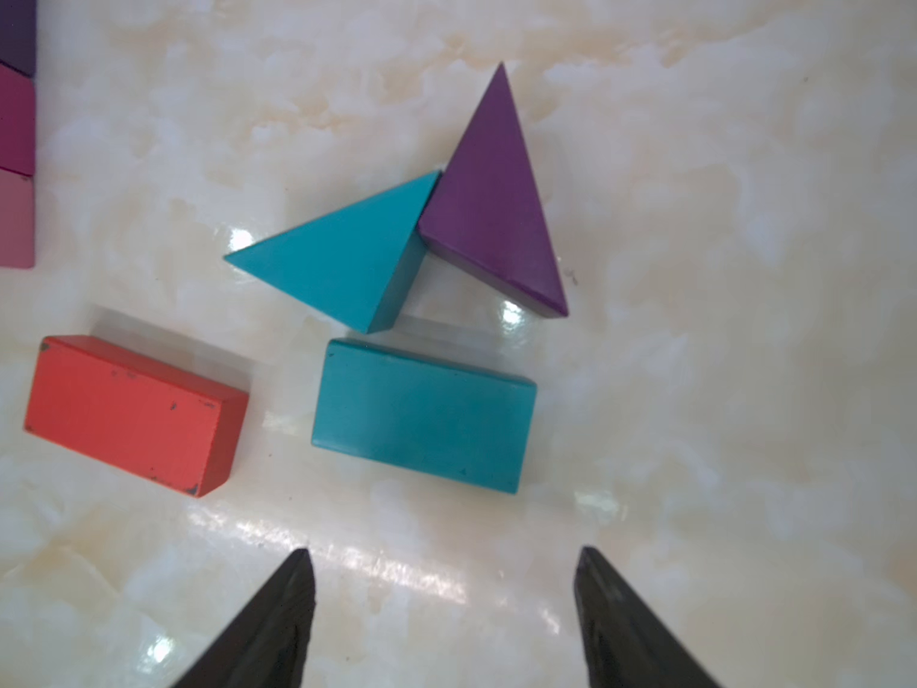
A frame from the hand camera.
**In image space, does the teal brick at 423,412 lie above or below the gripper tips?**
above

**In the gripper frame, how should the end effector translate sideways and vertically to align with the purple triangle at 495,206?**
right 1.1 cm / up 7.3 cm

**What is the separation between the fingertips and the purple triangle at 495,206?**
8.3 cm

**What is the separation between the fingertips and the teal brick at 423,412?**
3.9 cm

